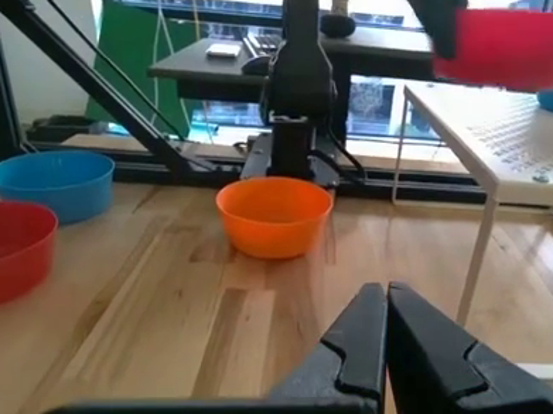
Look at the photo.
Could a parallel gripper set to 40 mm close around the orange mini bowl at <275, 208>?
No.
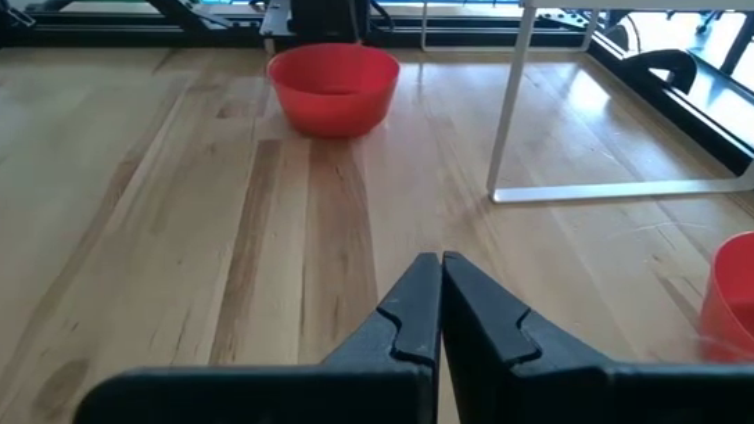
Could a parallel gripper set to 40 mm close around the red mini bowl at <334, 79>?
No.
